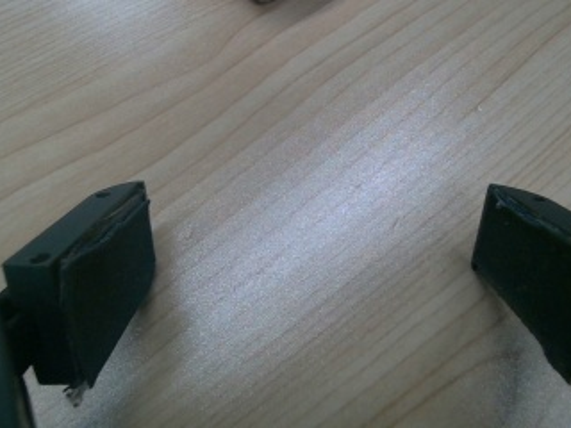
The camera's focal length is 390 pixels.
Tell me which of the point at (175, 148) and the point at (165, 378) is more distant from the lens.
point at (175, 148)
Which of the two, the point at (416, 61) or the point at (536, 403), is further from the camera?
point at (416, 61)
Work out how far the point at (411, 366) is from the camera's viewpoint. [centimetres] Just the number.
9.3
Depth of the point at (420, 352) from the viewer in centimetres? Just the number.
9.4
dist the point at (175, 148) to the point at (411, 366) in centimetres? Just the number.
8.7
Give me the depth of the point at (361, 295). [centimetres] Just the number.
9.9
